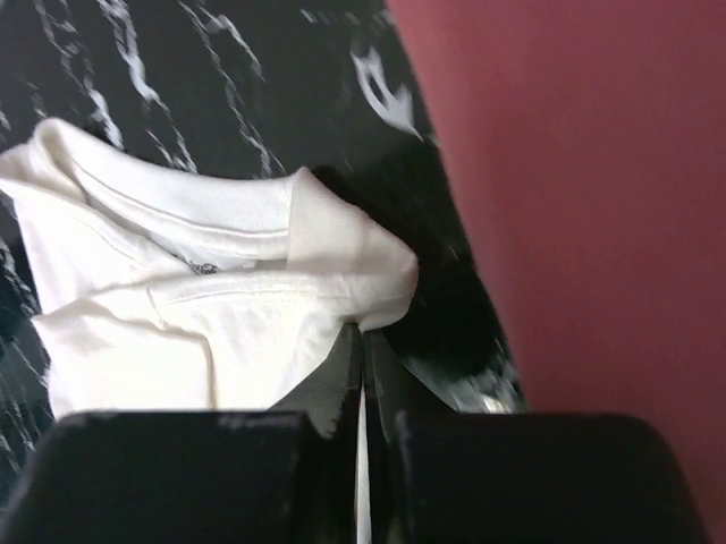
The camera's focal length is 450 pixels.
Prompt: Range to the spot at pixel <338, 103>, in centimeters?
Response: I'd estimate 14 centimeters.

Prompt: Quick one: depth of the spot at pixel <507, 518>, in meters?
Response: Estimated at 0.03 meters.

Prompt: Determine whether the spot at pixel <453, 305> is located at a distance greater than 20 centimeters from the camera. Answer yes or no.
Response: no

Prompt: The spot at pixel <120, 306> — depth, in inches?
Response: Depth: 9 inches.

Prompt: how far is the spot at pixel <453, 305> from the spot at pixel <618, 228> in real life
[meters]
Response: I get 0.05 meters.

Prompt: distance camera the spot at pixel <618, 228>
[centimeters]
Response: Approximately 10 centimeters.

